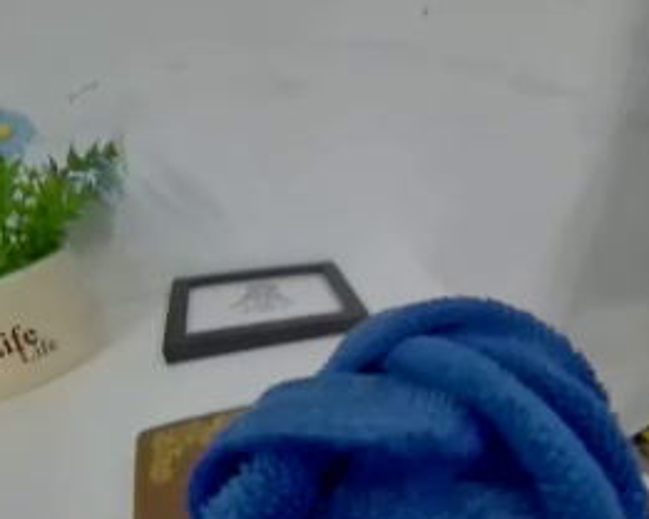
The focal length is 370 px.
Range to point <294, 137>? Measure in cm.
From where the picture was taken, point <294, 137> is about 33.8 cm away.
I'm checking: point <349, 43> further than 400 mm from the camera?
No.
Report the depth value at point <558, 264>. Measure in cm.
The range from the camera to point <558, 264> is 47.5 cm.
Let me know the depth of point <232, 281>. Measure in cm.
Measured from the camera, point <232, 281> is 35.4 cm away.
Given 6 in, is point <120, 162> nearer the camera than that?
No.
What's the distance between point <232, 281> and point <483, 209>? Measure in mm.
The actual distance between point <232, 281> and point <483, 209> is close to 282 mm.
